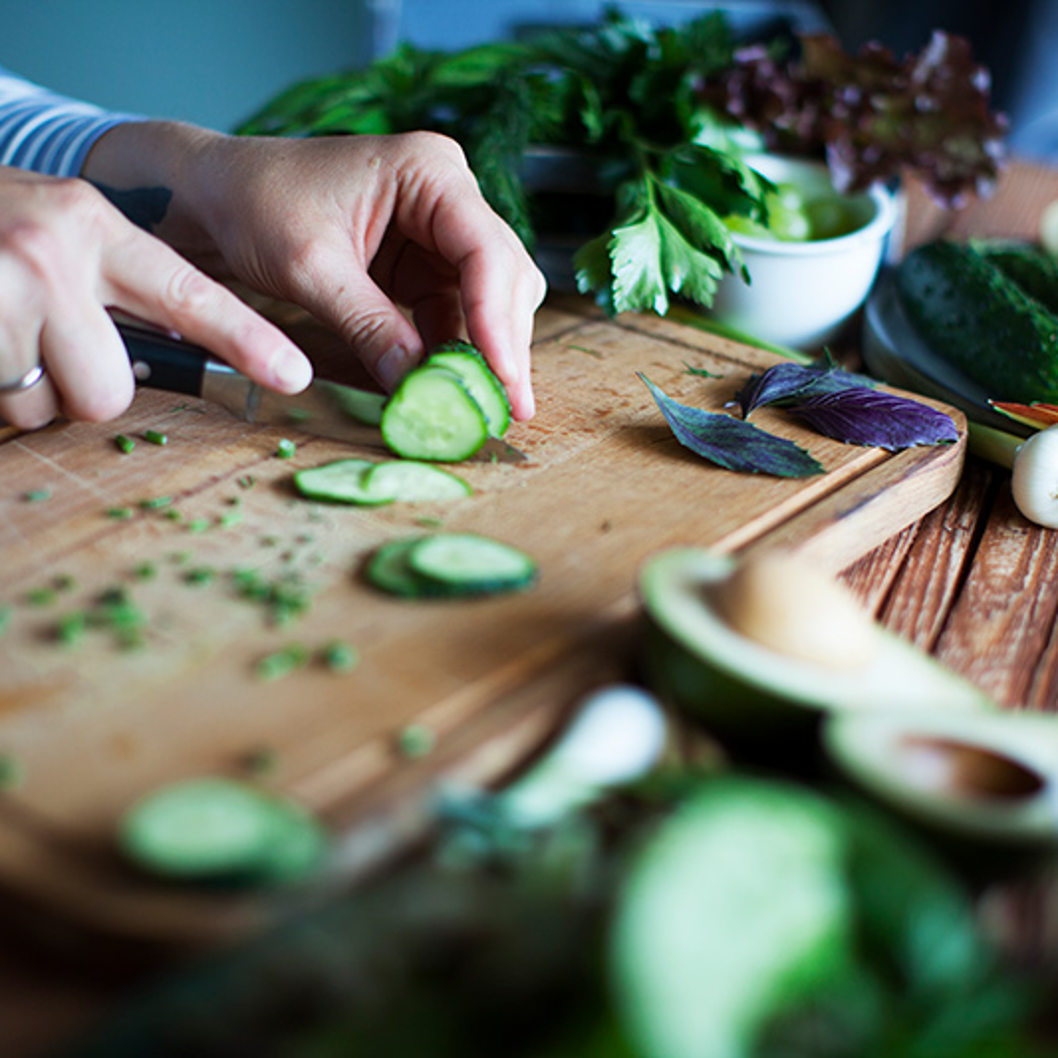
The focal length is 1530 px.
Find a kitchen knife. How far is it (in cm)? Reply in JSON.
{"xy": [268, 403], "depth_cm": 58.3}
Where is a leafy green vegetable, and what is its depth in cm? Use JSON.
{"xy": [872, 112], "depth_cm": 73.8}
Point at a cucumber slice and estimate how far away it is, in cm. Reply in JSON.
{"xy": [221, 832], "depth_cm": 35.9}
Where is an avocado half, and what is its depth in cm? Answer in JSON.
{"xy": [767, 675], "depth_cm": 40.2}
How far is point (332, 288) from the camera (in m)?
0.596
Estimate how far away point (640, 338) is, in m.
0.668
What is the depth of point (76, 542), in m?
0.483
